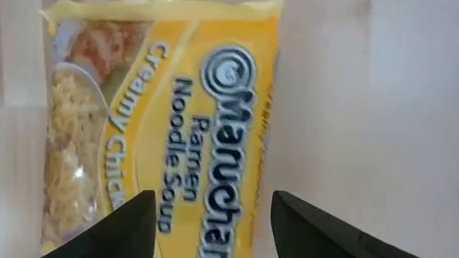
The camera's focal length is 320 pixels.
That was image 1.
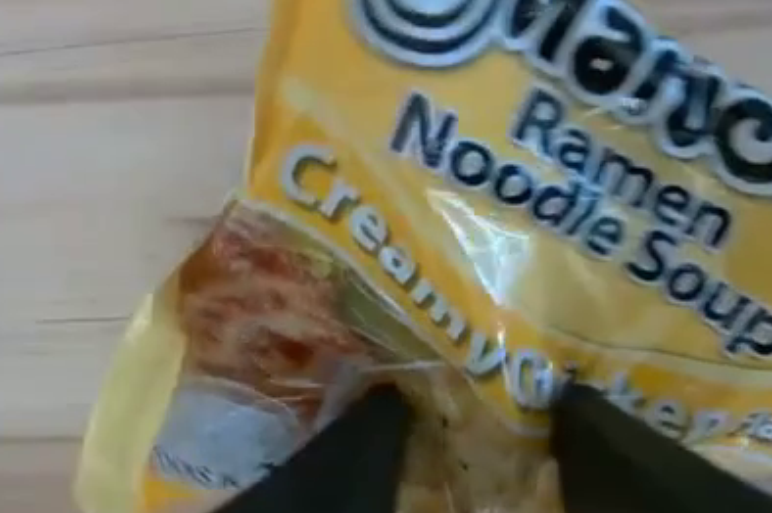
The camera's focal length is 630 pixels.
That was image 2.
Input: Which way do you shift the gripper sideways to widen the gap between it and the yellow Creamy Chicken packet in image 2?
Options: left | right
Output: left
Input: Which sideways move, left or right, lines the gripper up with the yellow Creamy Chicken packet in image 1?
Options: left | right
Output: left
